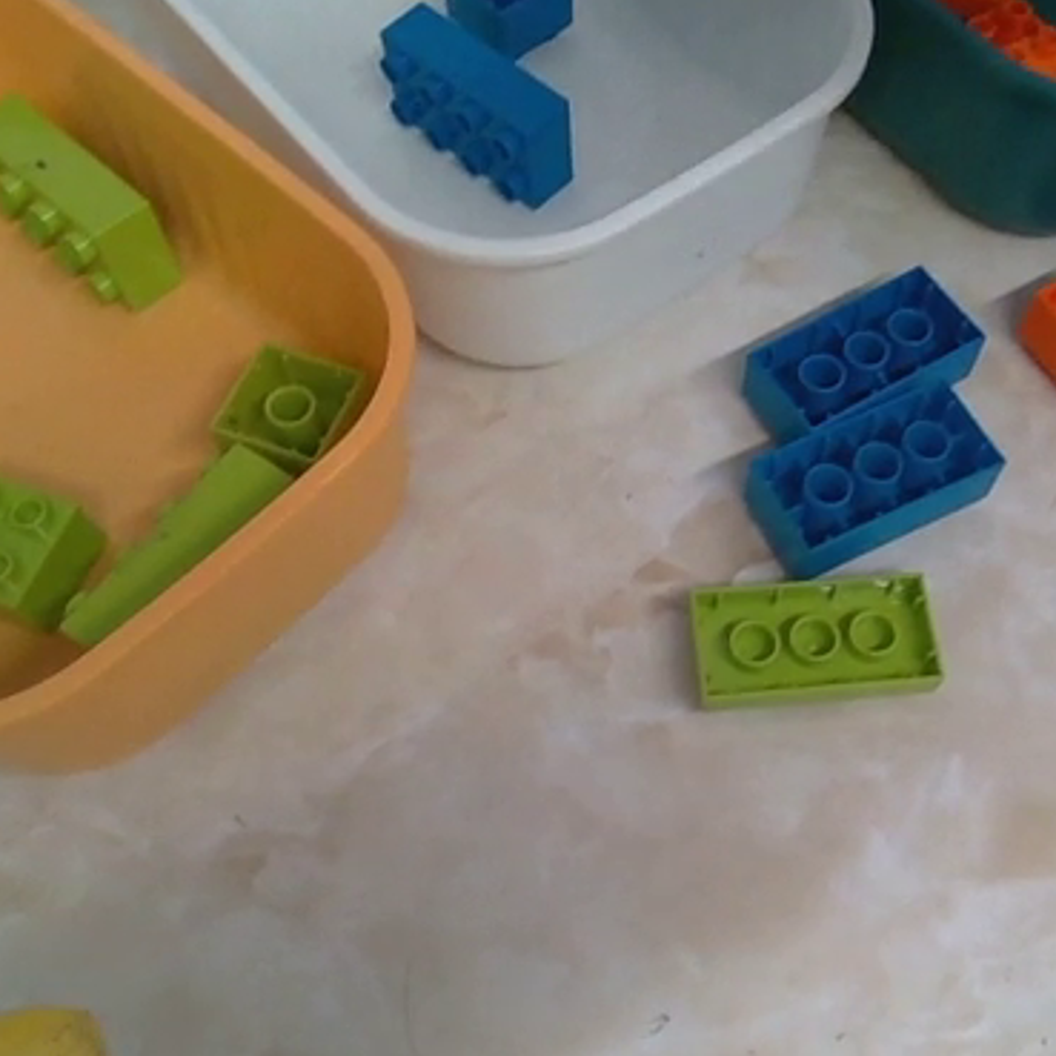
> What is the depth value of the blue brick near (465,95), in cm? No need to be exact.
34 cm
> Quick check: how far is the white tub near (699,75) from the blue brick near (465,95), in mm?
88 mm
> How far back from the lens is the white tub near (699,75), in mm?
381 mm
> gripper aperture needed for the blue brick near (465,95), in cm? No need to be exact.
3 cm
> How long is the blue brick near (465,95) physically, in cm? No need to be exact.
7 cm
